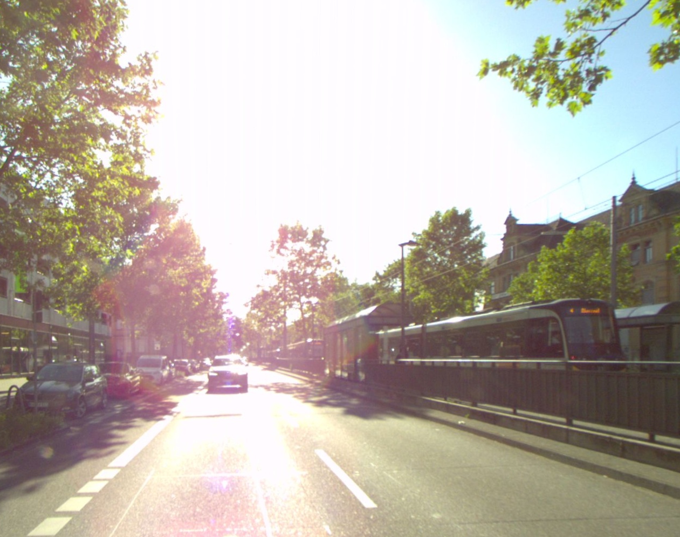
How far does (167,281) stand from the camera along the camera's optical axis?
24.5 m

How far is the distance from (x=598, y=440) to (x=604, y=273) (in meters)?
38.8

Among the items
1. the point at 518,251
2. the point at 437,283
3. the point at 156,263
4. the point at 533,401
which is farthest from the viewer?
the point at 518,251

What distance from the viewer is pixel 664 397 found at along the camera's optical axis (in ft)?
21.0

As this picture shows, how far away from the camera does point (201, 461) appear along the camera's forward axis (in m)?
7.26

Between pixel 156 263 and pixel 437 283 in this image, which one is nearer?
pixel 156 263

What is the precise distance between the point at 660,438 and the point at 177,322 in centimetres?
3748

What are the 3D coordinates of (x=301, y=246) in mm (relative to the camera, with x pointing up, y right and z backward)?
(1575, -3175, -37190)

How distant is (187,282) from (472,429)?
1837cm

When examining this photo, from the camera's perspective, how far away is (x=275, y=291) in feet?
115

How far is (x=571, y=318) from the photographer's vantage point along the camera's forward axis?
1985cm

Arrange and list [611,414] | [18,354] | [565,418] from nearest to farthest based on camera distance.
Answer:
[611,414]
[565,418]
[18,354]

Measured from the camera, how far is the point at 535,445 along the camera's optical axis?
27.2 ft

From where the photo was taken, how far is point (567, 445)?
7.60 metres

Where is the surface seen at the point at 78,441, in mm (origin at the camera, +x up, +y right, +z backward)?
(-3459, -5356, -8795)

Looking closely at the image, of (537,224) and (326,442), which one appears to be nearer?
(326,442)

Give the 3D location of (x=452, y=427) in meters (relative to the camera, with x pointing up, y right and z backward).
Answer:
(-3.22, 2.18, -10.20)

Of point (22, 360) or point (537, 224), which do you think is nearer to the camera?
point (22, 360)

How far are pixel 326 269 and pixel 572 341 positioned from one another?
23.5 meters

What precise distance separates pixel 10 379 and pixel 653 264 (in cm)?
5728

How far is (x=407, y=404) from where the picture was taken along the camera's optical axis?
45.3ft

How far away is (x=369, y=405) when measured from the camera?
15.5 m

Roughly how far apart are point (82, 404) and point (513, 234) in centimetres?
7070
